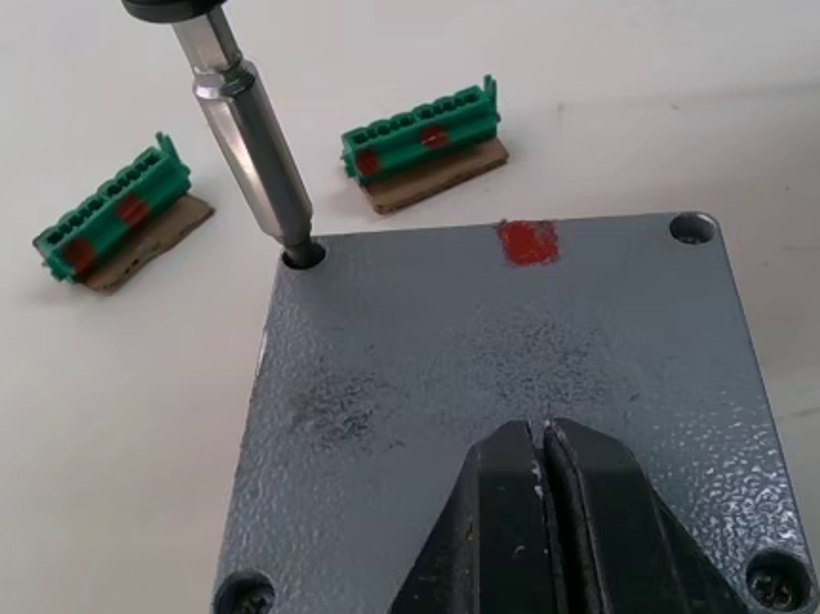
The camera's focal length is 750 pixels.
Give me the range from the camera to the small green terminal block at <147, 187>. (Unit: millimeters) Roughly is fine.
approx. 204 millimetres
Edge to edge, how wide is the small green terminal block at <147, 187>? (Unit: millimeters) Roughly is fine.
approx. 14 millimetres
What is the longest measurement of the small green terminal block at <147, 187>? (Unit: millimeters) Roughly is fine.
approx. 46 millimetres
